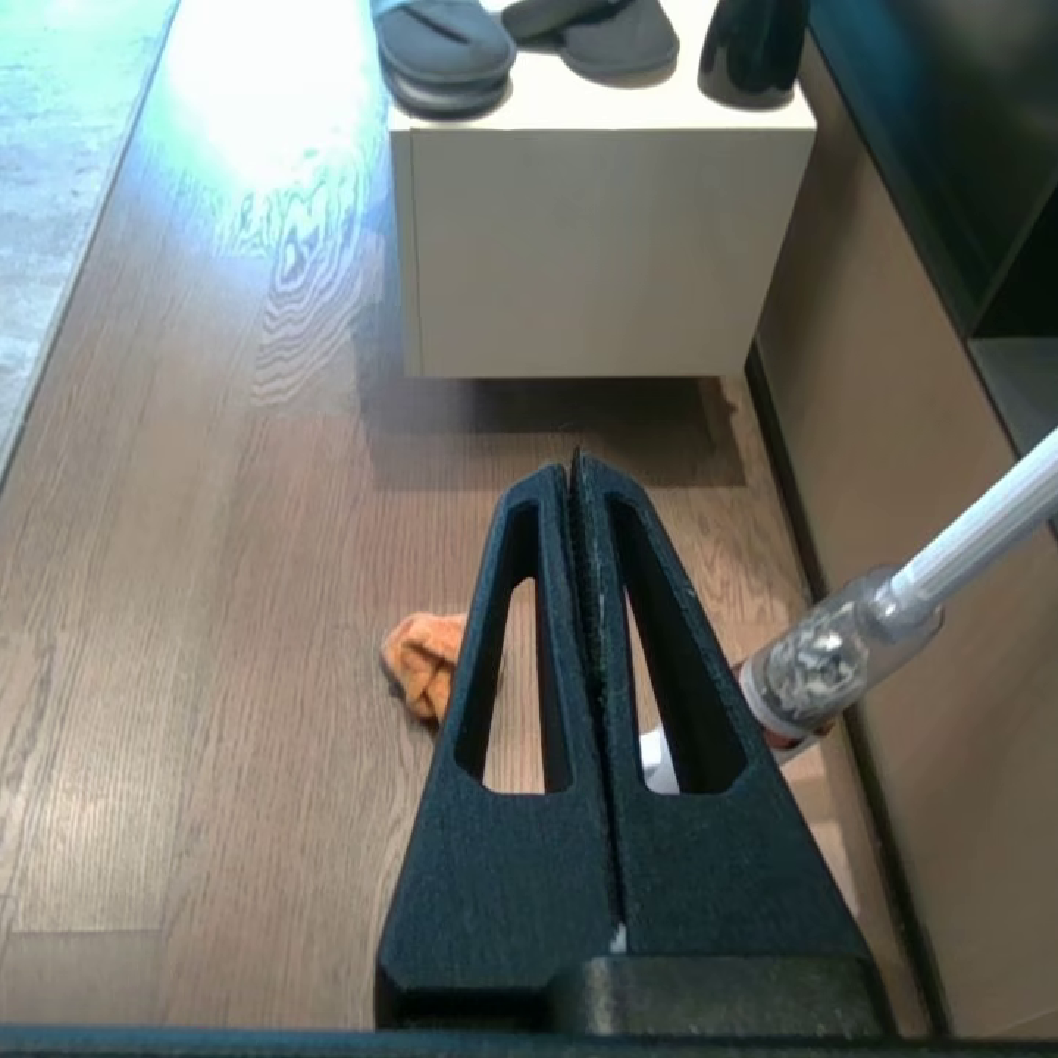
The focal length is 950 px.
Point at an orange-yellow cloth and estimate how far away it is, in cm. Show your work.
Location: (422, 644)
Opposite edges: (411, 711), (427, 612)
Size in the image = √((427 − 411)² + (711 − 612)²) = 100 px
Physical size ≈ 9.4 cm
Depth = focal length × physical size / size in the image = 950 × 9.4 / 100 = 89.3 cm
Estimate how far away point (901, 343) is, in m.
0.801
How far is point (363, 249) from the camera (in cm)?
136.9
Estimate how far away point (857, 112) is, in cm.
86.9
